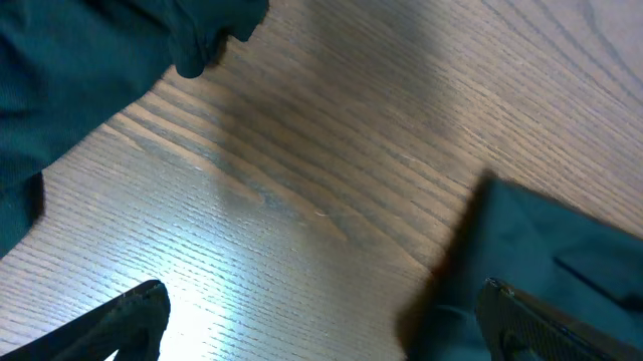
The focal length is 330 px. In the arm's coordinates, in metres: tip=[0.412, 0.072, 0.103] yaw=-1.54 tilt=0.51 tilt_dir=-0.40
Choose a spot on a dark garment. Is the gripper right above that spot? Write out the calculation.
Dark garment: pixel (90, 49)
Going straight down, the gripper lands at: (280, 235)
Gap right in the picture ≈ -0.100 m
Gap up in the picture ≈ 0.099 m
Picture right, in the arm's axes = (cos(yaw), sin(yaw)) = (cos(-1.54), sin(-1.54)) = (0.031, -1.000)
Picture up, in the arm's axes = (-sin(yaw), cos(yaw)) = (1.000, 0.031)
Move = gap right · picture right + gap up · picture up = -0.100 · (0.031, -1.000) + 0.099 · (1.000, 0.031) = (0.096, 0.103) m
Goal = tip + move = (0.412, 0.072) + (0.096, 0.103) = (0.508, 0.175) m
Length of the move = √(0.096² + 0.103²) = 0.141 m
Lined up (within 0.02 m)? 0.141 ≥ 0.02, so no
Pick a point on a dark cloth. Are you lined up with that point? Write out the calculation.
Dark cloth: pixel (529, 244)
Going straight down, the gripper lands at: (280, 235)
Gap right in the picture ≈ 0.187 m
Gap up in the picture ≈ -0.011 m
Picture right, in the arm's axes = (cos(yaw), sin(yaw)) = (cos(-1.54), sin(-1.54)) = (0.031, -1.000)
Picture up, in the arm's axes = (-sin(yaw), cos(yaw)) = (1.000, 0.031)
Move = gap right · picture right + gap up · picture up = 0.187 · (0.031, -1.000) + (-0.011) · (1.000, 0.031) = (-0.005, -0.187) m
Goal = tip + move = (0.412, 0.072) + (-0.005, -0.187) = (0.407, -0.115) m
Length of the move = √((-0.005)² + (-0.187)²) = 0.187 m
Lined up (within 0.02 m)? 0.187 ≥ 0.02, so no
